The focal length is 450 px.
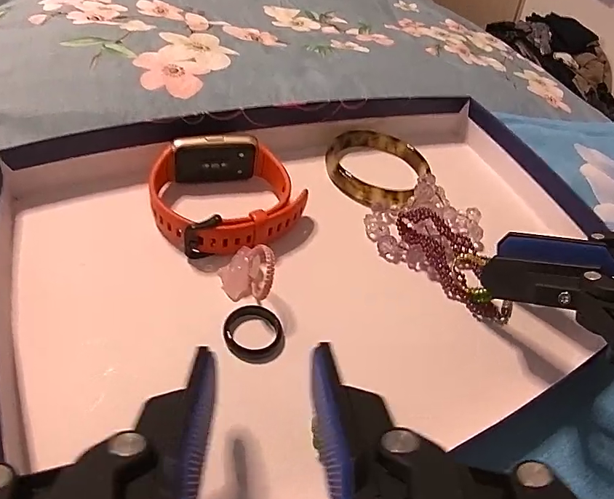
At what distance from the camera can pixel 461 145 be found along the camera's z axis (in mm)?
297

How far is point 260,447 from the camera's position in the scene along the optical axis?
13.9 centimetres

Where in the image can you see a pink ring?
(249,273)

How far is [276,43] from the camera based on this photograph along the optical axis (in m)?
0.58

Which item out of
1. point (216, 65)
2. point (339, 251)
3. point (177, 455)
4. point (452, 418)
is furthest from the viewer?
point (216, 65)

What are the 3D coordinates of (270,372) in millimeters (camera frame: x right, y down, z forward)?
(-13, 45, 159)

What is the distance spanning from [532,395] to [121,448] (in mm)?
166

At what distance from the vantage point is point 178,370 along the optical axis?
0.501ft

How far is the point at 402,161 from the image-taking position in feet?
0.88

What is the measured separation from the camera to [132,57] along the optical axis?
1.335 feet

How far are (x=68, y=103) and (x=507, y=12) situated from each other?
79.75 inches

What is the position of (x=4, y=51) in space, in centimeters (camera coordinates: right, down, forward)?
(-32.9, -22.2, 37.7)

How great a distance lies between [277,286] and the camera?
186 mm

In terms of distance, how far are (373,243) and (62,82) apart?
33.6 centimetres

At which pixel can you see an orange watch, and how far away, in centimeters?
(220,201), 21.5 centimeters

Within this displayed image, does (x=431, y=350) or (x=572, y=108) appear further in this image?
(x=572, y=108)

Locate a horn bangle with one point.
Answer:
(377, 169)

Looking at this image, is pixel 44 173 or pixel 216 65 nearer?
pixel 44 173

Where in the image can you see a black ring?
[254,342]

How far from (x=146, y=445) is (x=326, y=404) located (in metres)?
0.04

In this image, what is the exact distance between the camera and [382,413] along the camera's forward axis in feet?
0.31
